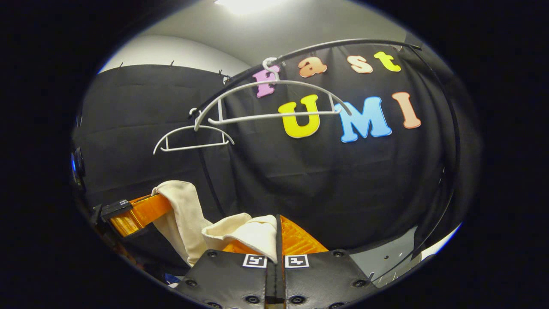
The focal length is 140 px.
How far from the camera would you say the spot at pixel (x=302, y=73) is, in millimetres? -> Depth: 866 mm.
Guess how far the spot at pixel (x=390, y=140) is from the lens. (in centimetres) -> Around 60.7 cm.
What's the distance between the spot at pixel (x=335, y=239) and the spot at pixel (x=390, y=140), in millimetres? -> roughly 835 mm
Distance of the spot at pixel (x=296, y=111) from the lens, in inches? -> About 35.5 in from the camera.
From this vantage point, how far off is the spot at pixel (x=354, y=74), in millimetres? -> I'd say 679 mm.
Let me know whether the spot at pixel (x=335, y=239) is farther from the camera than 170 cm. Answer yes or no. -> no
